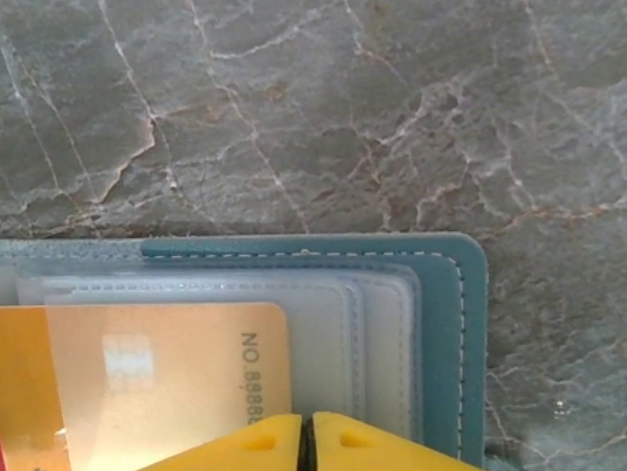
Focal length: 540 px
The segment joining pixel (x=288, y=411) and the card holder seen at (x=442, y=288) has a length of 3.3 centimeters.
In camera coordinates, pixel (x=305, y=34) has a depth of 8.2 centimeters.
The camera is separated from the card holder seen at (x=442, y=288) by 8.4 centimeters.
The camera sees pixel (x=308, y=132) at a depth of 8.6 centimeters.
